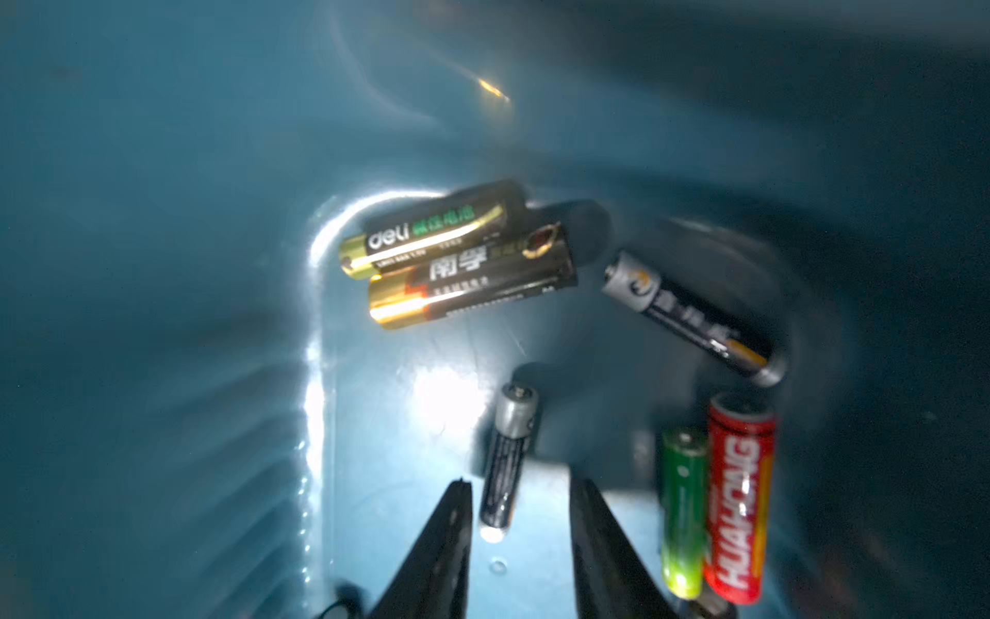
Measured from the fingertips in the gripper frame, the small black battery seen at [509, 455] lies 0 centimeters left, 1 centimeter up and 1 centimeter forward.
